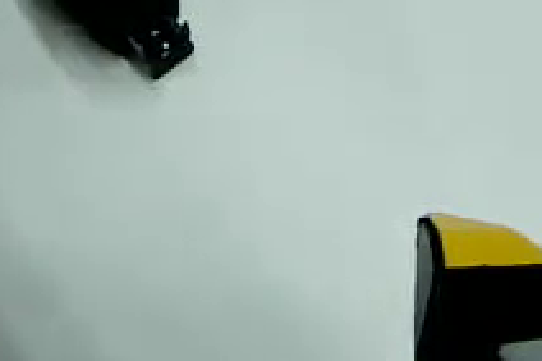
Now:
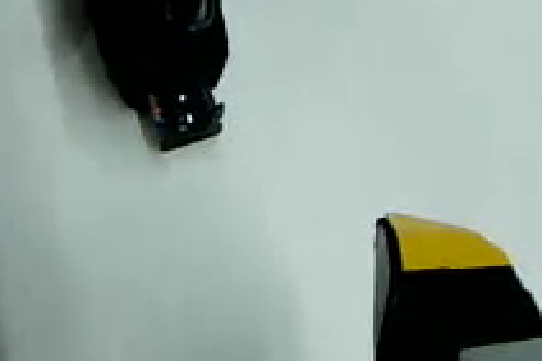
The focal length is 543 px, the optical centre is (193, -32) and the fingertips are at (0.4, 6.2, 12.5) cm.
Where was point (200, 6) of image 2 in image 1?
out of view
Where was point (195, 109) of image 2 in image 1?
[168, 37]
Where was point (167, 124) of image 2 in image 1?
[151, 56]
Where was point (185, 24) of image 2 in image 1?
out of view
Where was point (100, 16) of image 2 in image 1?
out of view
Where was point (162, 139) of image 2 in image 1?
[151, 70]
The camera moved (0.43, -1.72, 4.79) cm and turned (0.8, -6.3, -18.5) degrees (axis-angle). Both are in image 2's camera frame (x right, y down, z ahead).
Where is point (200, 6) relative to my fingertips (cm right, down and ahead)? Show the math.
Same point in image 1: out of view, so can't triangulate
Depth by eye ~ 17.6 cm
Right of the camera = (x - centre x) * depth / focal length = (200 - 193) * 17.6 / 543 = 0.2 cm
Down from the camera = (y - centre y) * depth / focal length = (6 - (-32)) * 17.6 / 543 = 1.2 cm
From the fingertips = (right, down, depth) - fingertips = (0.2, 1.2, 17.6) - (0.4, 6.2, 12.5) = (-0.2, -5.0, 5.1) cm
Between the fingers? no
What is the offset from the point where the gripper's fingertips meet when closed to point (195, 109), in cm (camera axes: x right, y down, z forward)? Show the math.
Same point in image 1: (168, 37)
Lens distortion: small
With the camera's turn undone = (168, 37) rotated by (-0.8, 6.3, 18.5) degrees = (205, 43)
Shift in y = 43 - 109 = -66 px
Pixels from centre = 43 - (-32) = 75 px
Depth = (focal length * move down - pixels from centre * move ahead) / shift = (543 * (-1.72) - 75 * 4.79) / (-66) = (-933.96 - 359.25) / (-66) = -1293.21 / (-66) = 19.6 cm
Right of the camera = (x - centre x) * depth / focal length = (195 - 193) * 19.6 / 543 = 0.1 cm
Down from the camera = (y - centre y) * depth / focal length = (109 - (-32)) * 19.6 / 543 = 5.1 cm
From the fingertips = (right, down, depth) - fingertips = (0.1, 5.1, 19.6) - (0.4, 6.2, 12.5) = (-0.3, -1.1, 7.1) cm
Between the fingers? no
